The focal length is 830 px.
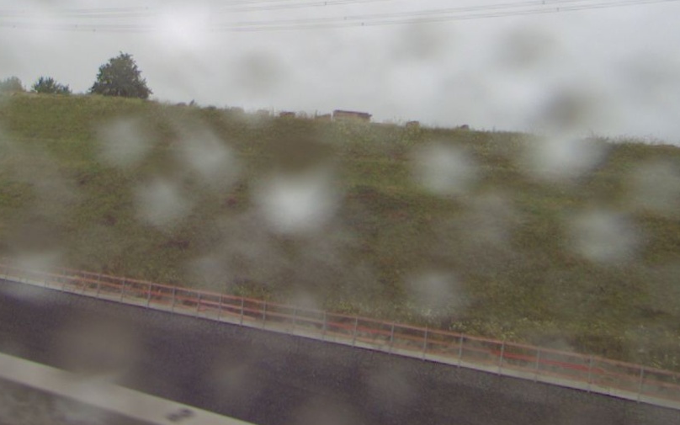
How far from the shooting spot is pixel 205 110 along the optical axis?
7609 centimetres

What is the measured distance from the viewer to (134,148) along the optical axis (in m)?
68.3

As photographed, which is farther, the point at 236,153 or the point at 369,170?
the point at 236,153

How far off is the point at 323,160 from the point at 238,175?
20.5 feet

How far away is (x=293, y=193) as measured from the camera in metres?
57.0

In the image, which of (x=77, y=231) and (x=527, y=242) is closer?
(x=527, y=242)

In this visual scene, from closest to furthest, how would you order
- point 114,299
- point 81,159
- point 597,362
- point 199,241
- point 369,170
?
1. point 597,362
2. point 114,299
3. point 199,241
4. point 369,170
5. point 81,159

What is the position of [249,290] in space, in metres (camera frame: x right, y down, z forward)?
(-5.24, 4.33, 47.51)

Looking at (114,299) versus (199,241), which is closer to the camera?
(114,299)

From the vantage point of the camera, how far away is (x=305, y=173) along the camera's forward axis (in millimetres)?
58798

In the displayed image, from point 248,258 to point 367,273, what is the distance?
771 centimetres

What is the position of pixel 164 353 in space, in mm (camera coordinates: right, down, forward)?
(-9789, 7564, 45524)

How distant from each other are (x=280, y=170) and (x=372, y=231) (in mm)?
11390

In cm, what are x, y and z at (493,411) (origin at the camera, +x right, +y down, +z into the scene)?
(658, 837, 3808)

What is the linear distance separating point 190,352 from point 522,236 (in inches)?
761

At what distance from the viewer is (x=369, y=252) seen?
1945 inches

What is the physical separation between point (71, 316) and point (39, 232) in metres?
12.1

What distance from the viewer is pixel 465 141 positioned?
62554 millimetres

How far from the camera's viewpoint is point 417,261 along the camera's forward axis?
48035 millimetres

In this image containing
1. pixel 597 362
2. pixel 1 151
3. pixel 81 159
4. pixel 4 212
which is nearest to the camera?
pixel 597 362

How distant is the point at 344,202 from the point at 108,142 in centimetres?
3013

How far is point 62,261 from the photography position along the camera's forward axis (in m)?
54.4

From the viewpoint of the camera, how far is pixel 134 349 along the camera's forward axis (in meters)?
46.6
